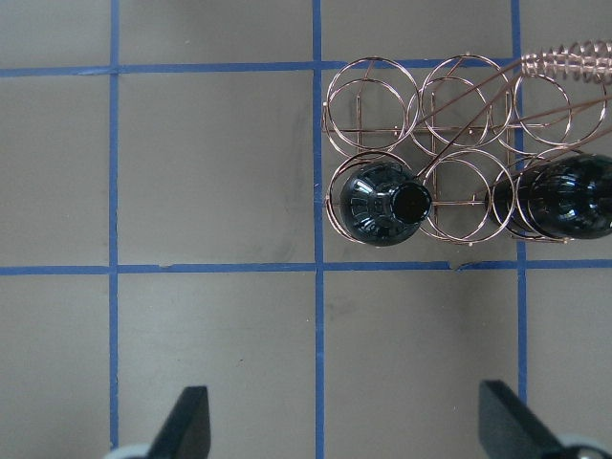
left or right to line up w/ the basket near (430, 133)?
=> right
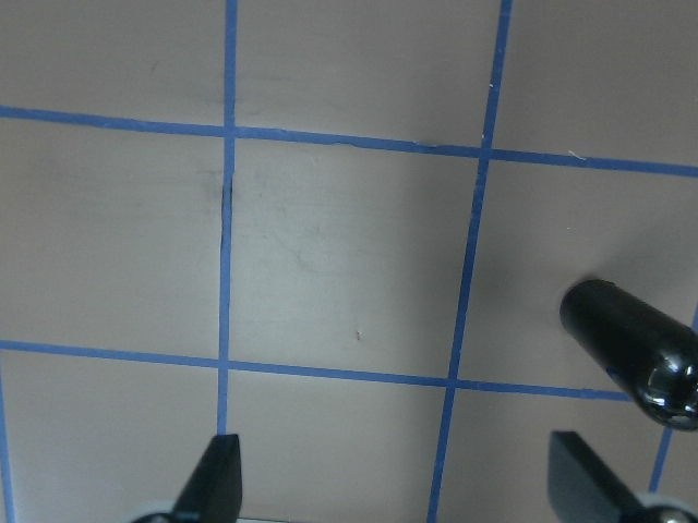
left or right to line up w/ the held bottle near (633, 348)?
=> right
